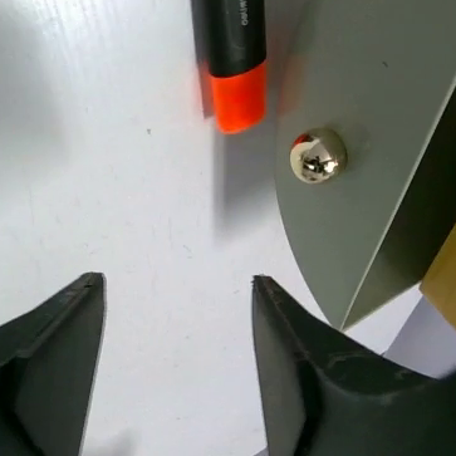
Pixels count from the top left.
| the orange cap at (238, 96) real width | 2.4 centimeters |
